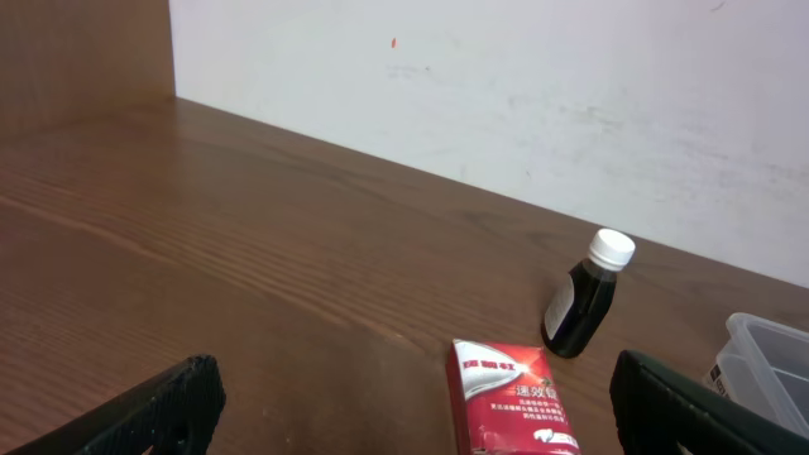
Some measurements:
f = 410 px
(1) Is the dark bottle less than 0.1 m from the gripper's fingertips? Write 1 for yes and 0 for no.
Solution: 0
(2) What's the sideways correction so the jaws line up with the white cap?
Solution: right: 0.153 m
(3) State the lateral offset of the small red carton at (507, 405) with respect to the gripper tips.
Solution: right: 0.063 m
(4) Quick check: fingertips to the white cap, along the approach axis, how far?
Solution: approximately 0.200 m
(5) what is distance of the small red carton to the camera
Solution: approximately 0.254 m
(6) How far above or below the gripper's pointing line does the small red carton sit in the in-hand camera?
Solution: down: 0.138 m
